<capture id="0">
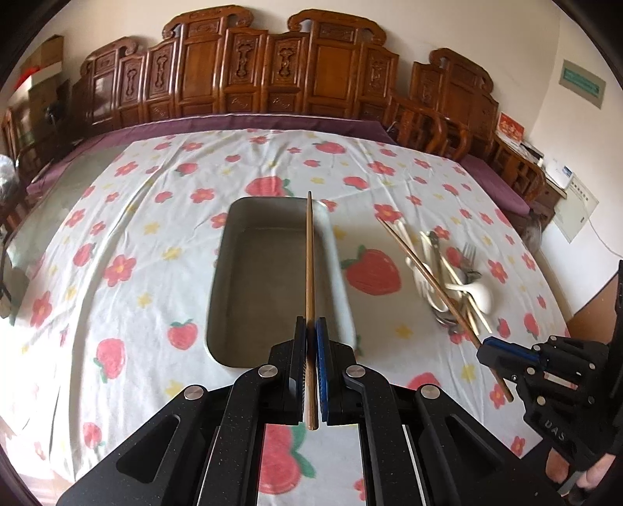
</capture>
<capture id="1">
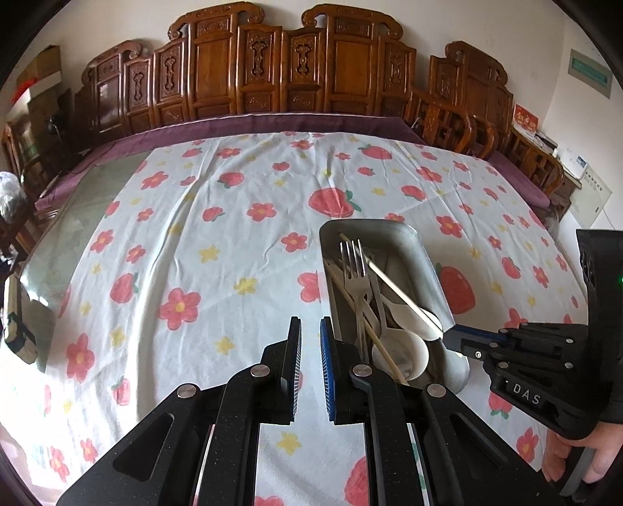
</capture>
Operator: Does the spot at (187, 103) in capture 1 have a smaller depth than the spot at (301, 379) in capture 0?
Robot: No.
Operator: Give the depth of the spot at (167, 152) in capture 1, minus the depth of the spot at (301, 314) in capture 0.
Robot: 23.9 cm.
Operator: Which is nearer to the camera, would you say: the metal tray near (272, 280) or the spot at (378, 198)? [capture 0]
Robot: The metal tray near (272, 280).
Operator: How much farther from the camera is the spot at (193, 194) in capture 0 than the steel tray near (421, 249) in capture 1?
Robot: 10.9 cm.
